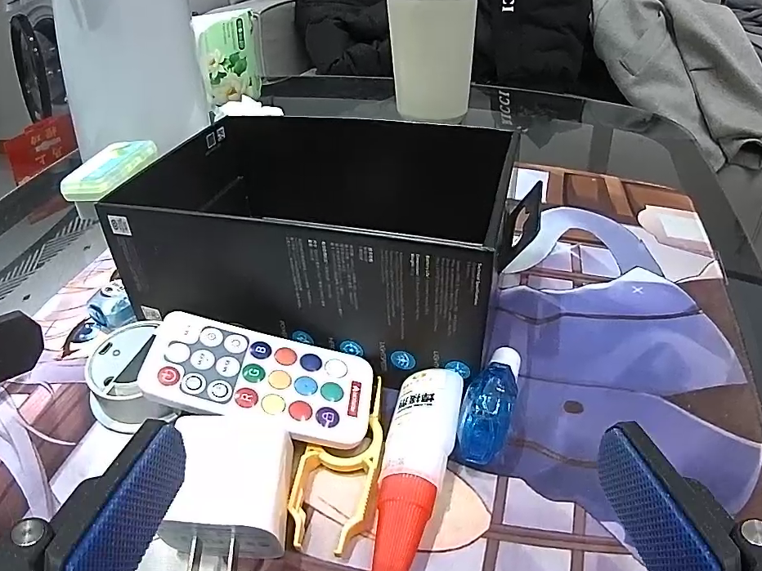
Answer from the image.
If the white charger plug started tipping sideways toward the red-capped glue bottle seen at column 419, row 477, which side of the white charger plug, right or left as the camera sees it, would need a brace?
right
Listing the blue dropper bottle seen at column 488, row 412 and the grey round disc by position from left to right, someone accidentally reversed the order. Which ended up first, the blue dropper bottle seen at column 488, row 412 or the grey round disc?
the blue dropper bottle
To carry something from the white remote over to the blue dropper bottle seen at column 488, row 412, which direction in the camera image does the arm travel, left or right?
right
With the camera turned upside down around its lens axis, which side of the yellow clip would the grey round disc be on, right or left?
right
